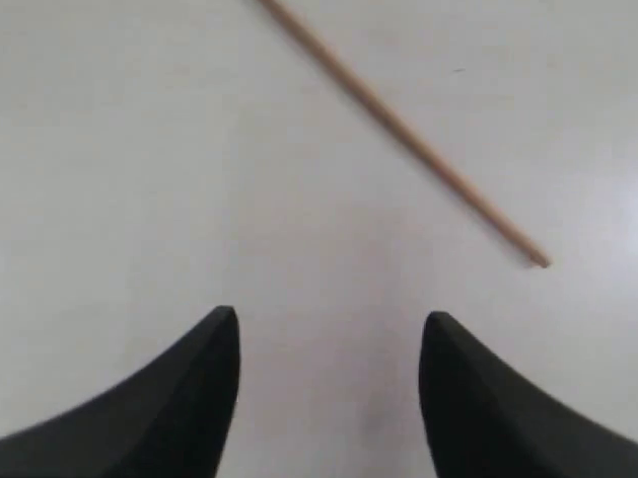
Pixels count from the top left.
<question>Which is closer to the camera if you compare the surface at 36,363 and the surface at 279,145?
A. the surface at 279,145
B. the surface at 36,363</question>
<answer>B. the surface at 36,363</answer>
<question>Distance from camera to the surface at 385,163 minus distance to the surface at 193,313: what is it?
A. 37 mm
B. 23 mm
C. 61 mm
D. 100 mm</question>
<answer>A. 37 mm</answer>
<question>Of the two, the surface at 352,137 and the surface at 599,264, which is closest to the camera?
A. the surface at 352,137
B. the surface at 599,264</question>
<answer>A. the surface at 352,137</answer>
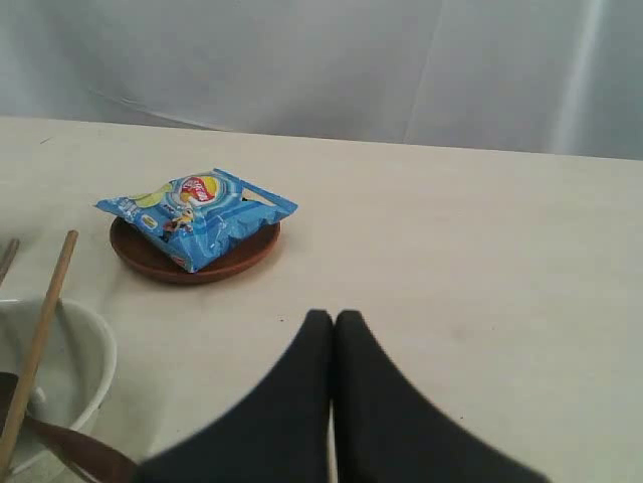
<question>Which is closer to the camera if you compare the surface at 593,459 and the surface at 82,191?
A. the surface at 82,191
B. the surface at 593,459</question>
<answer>B. the surface at 593,459</answer>
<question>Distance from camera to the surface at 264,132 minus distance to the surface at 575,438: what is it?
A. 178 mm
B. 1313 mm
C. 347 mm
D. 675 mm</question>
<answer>D. 675 mm</answer>
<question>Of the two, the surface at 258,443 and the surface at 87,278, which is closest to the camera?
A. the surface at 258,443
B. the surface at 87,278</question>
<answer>A. the surface at 258,443</answer>
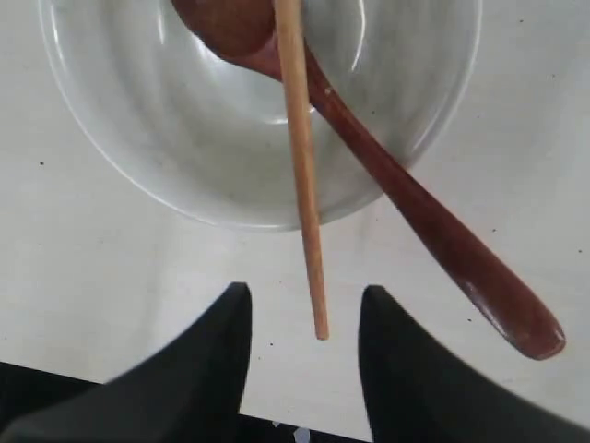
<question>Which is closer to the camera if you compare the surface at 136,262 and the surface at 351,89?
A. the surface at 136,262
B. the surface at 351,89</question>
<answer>B. the surface at 351,89</answer>
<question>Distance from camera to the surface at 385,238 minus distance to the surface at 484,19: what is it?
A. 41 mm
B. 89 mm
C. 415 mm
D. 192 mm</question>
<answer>A. 41 mm</answer>
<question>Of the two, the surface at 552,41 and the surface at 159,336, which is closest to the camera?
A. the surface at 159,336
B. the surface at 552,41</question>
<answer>B. the surface at 552,41</answer>
